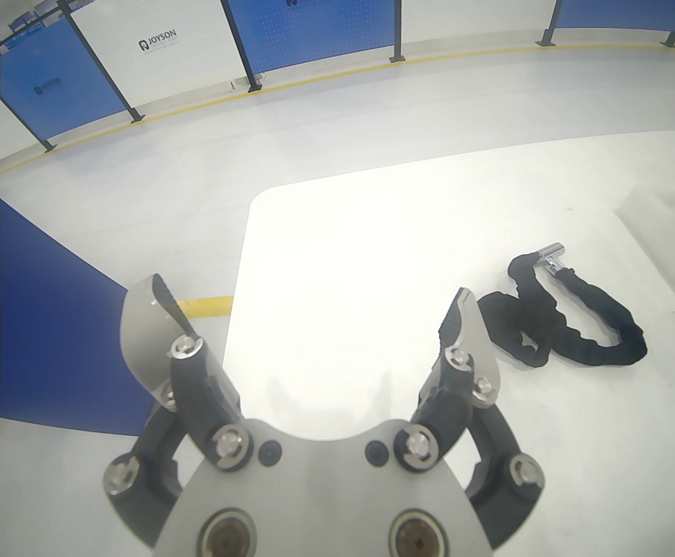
Point to the lock.
Answer: (544, 320)
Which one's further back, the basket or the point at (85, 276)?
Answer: not found
